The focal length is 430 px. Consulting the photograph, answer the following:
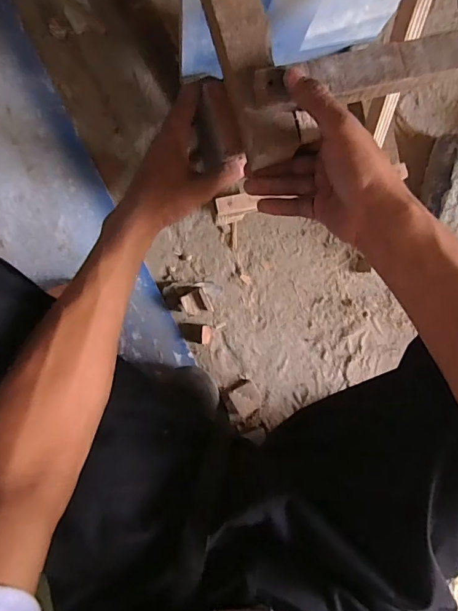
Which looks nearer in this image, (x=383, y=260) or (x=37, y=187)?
(x=383, y=260)

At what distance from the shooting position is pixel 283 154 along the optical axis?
356mm

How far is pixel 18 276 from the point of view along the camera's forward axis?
37.8 cm

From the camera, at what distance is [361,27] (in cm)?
56.6

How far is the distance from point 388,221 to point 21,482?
0.303 meters

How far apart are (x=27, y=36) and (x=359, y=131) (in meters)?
0.611

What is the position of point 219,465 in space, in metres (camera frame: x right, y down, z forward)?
(-0.009, 0.162, 0.423)

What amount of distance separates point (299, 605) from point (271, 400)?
1.091 feet

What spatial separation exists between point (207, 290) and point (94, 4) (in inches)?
18.02

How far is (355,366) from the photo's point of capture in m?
0.700

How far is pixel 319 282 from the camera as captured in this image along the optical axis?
2.288 feet

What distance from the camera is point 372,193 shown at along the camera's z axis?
300mm

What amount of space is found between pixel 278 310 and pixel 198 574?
413mm

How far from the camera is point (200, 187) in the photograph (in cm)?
40.9

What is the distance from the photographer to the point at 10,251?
65.3 cm

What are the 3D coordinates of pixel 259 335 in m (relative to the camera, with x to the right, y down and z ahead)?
(0.051, 0.052, 0.691)

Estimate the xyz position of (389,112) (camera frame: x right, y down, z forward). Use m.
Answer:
(0.199, -0.236, 0.530)

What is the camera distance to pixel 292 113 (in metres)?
0.345

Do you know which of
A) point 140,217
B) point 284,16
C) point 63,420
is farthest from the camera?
point 284,16

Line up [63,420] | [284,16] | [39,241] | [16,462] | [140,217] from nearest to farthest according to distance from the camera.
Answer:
1. [16,462]
2. [63,420]
3. [140,217]
4. [284,16]
5. [39,241]

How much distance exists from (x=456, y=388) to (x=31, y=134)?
26.21 inches

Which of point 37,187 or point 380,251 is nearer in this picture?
point 380,251

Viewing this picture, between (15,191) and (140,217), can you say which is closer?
(140,217)
